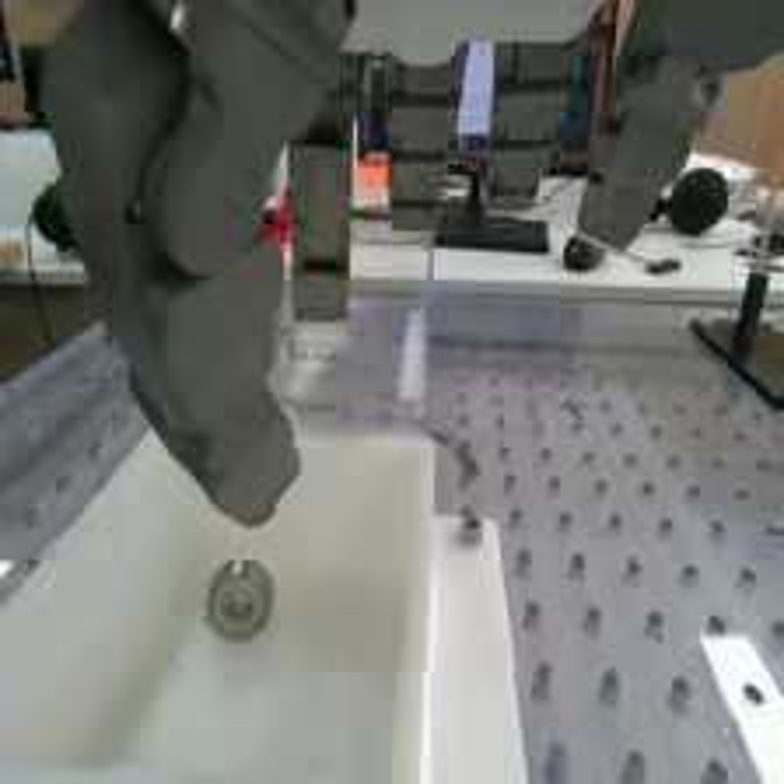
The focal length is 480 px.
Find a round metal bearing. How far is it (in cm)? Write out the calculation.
Location: (239, 600)
Endpoints: (208, 600), (271, 600)
Span in pixels = 271 - 208 = 63 px
Actual span ≈ 2.4 cm
Depth = focal length × actual span / span in pixels = 480 × 2.4 / 63 = 18.3 cm
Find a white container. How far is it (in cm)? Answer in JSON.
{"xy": [358, 509], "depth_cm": 17.6}
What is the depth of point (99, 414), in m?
0.307
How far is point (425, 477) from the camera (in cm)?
16.4
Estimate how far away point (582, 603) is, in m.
0.198
